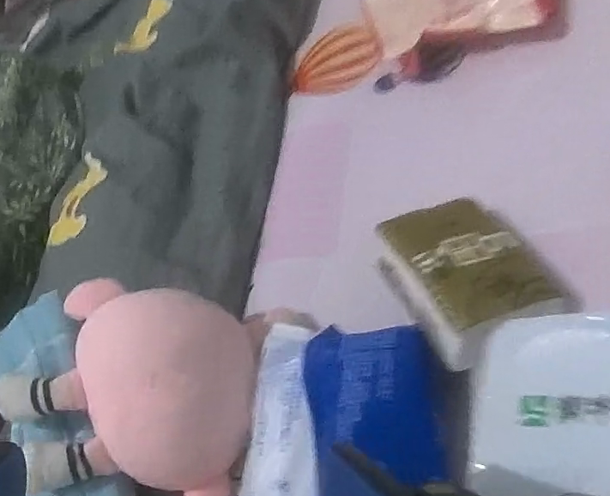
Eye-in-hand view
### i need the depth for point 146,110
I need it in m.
Approximately 0.440 metres.

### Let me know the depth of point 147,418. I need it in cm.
About 27.6 centimetres from the camera.

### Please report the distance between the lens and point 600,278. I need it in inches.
The depth is 10.1 inches.

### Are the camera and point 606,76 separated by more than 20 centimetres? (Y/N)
Y

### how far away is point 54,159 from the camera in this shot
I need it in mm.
578 millimetres.

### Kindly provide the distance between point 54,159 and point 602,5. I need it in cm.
About 48.7 centimetres apart.

